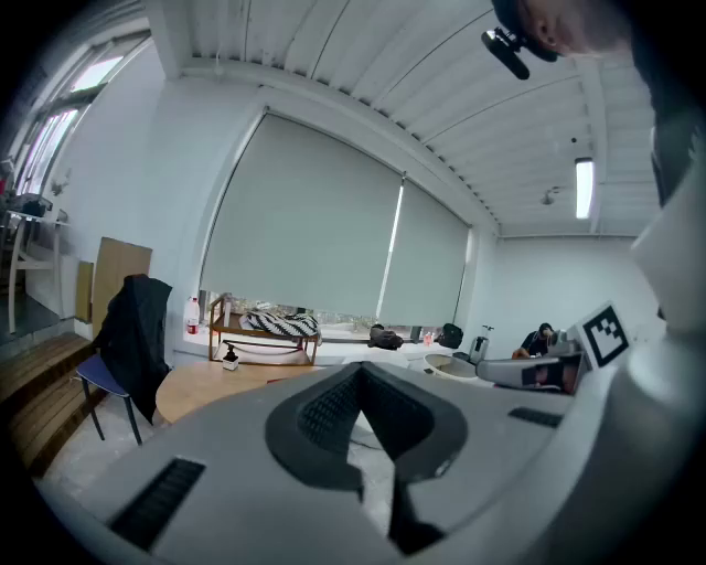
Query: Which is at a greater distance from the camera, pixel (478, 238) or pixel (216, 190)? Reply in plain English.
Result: It would be pixel (478, 238).
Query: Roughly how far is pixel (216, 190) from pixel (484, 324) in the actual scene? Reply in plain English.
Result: My estimate is 4.51 m.
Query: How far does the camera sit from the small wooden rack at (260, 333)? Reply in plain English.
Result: 0.88 m, roughly.
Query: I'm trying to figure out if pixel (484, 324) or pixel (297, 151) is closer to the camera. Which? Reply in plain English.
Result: Pixel (297, 151) is closest.
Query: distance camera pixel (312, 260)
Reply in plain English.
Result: The camera is 1.49 m from pixel (312, 260).
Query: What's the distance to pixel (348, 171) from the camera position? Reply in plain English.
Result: That's 1.56 m.
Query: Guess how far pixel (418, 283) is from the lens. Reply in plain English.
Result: The camera is 2.12 m from pixel (418, 283).
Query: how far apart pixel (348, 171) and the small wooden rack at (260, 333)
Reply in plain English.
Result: That's roughly 1.68 m.
